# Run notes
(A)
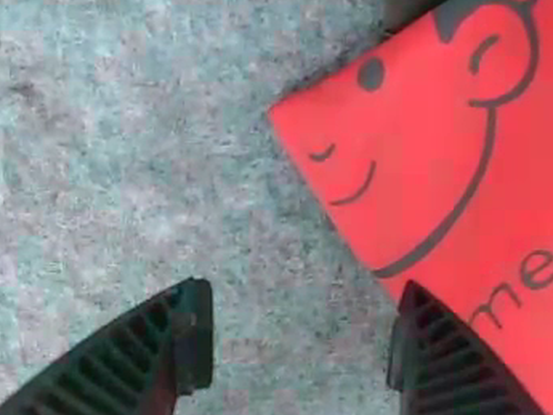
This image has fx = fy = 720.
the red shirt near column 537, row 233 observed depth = 20.0 centimeters
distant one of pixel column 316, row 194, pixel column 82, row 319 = pixel column 82, row 319
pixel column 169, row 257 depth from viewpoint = 23.4 centimeters
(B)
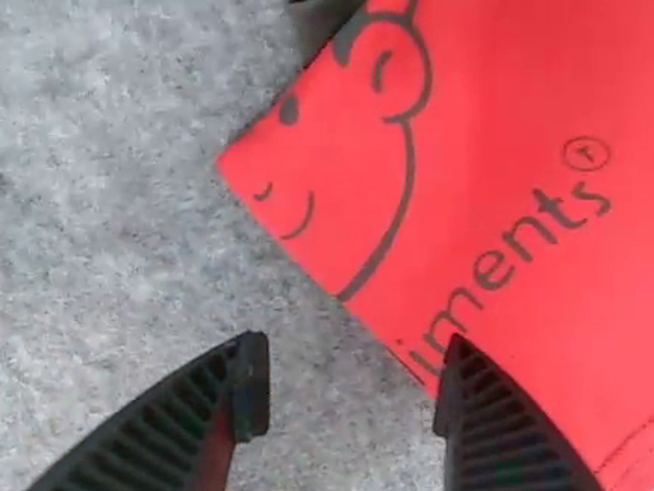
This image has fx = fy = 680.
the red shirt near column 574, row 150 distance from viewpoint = 17.6 centimeters
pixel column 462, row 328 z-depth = 20.1 centimeters
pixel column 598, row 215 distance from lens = 18.5 centimeters
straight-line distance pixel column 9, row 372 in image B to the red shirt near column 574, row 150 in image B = 20.2 centimeters
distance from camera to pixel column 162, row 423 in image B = 10.4 centimeters
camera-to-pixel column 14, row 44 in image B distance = 20.2 centimeters
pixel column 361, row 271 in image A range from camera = 23.7 centimeters
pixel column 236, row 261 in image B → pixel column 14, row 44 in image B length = 9.4 centimeters
